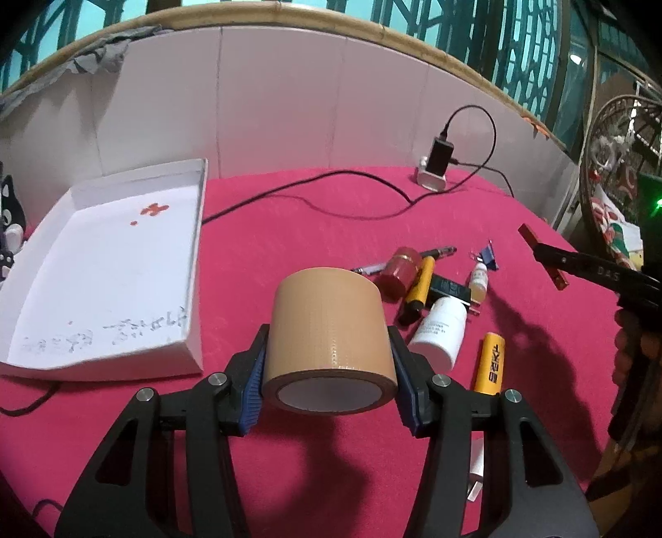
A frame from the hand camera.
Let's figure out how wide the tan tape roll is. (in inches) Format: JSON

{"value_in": 1.8}

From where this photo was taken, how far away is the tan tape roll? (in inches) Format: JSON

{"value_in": 3.3}

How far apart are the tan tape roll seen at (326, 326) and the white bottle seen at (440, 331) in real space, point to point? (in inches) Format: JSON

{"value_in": 4.3}

